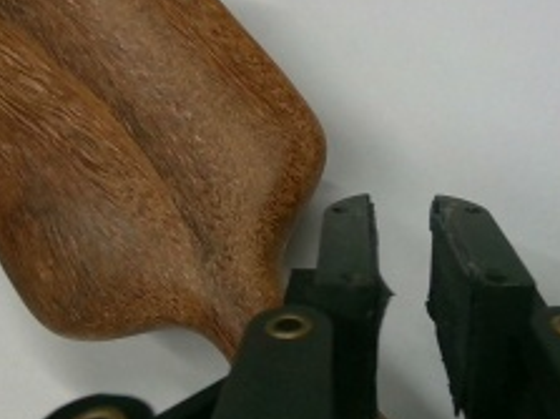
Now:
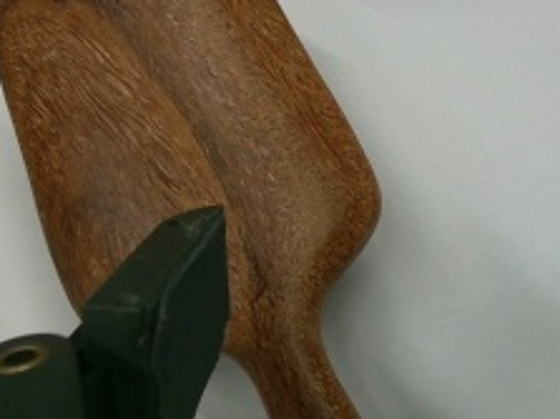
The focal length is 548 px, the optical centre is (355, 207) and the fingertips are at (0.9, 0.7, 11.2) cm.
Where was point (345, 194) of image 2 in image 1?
[280, 138]
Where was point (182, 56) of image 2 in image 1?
[89, 38]
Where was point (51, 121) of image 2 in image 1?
out of view
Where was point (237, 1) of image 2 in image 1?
out of view
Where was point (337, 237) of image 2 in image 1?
[279, 184]
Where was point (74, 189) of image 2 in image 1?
[8, 197]
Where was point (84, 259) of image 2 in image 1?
[30, 265]
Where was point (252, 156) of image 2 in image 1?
[175, 122]
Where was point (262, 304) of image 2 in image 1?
[210, 269]
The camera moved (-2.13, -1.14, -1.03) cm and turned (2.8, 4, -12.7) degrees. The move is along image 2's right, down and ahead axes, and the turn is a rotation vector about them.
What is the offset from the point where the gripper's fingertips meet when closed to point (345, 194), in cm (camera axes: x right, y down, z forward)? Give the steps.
In image 1: (280, 138)
Lens distortion: small
Corrected for the turn = (280, 138) rotated by (-2.8, -4, 12.7) degrees = (256, 145)
Parallax in x = 256 - 345 = -89 px
Pixels from centre = 256 - 355 = -99 px
Depth = (focal length * move right - pixels from centre * move ahead) / parallax = (548 * (-2.13) - (-99) * (-1.03)) / (-89) = (-1167.24 - 101.97) / (-89) = -1269.21 / (-89) = 14.3 cm
Right of the camera = (x - centre x) * depth / focal length = (345 - 355) * 14.3 / 548 = -0.3 cm
Down from the camera = (y - centre y) * depth / focal length = (194 - 207) * 14.3 / 548 = -0.3 cm
From the fingertips = (right, down, depth) - fingertips = (-0.3, -0.3, 14.3) - (0.9, 0.7, 11.2) = (-1.2, -1.0, 3.1) cm
Would closing now pinch that exact spot? no
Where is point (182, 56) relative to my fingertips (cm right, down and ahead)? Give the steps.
In image 1: (89, 38)
Lens distortion: small
Corrected for the turn = (89, 38) rotated by (-2.8, -4, 12.7) degrees = (88, 2)
Parallax in x = 88 - 182 = -94 px
Pixels from centre = 88 - 355 = -267 px
Depth = (focal length * move right - pixels from centre * move ahead) / parallax = (548 * (-2.13) - (-267) * (-1.03)) / (-94) = (-1167.24 - 275.01) / (-94) = -1442.25 / (-94) = 15.3 cm
Right of the camera = (x - centre x) * depth / focal length = (182 - 355) * 15.3 / 548 = -4.8 cm
Down from the camera = (y - centre y) * depth / focal length = (56 - 207) * 15.3 / 548 = -4.2 cm
From the fingertips = (right, down, depth) - fingertips = (-4.8, -4.2, 15.3) - (0.9, 0.7, 11.2) = (-5.7, -4.9, 4.1) cm
Would closing now pinch that exact spot? no
